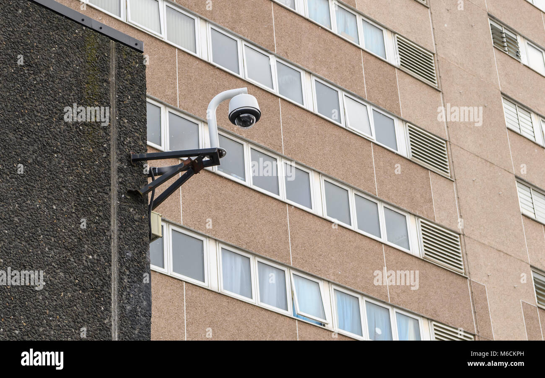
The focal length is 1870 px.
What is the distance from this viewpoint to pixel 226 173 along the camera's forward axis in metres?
33.3

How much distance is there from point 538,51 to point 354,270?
2009 centimetres

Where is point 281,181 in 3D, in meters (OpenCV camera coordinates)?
(0.18, -0.15, 35.16)

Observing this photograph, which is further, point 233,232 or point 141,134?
point 233,232

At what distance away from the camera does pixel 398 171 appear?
4046cm

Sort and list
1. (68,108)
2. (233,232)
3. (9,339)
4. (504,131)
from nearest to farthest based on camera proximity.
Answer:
(9,339)
(68,108)
(233,232)
(504,131)

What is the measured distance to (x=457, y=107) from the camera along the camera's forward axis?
150 feet

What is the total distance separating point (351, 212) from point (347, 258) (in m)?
1.88

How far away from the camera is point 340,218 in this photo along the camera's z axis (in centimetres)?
3673

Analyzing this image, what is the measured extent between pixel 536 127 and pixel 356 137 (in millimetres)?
12869

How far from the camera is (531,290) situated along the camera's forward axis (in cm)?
4388

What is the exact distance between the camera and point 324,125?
37.8 meters

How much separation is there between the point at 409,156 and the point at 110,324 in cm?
2981

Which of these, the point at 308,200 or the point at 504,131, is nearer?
the point at 308,200

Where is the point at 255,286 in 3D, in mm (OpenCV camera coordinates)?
(-292, 1678, 32251)

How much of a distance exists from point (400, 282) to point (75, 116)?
2454cm

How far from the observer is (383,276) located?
37.0 metres

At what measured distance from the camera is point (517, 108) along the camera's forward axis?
5009 centimetres

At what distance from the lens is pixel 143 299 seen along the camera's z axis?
1312 centimetres

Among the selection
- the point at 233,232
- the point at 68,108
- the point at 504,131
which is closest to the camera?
the point at 68,108

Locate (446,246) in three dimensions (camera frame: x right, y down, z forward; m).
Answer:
(3.83, 1.26, 41.28)

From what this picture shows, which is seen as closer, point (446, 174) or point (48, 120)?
point (48, 120)

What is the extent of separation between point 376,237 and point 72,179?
990 inches
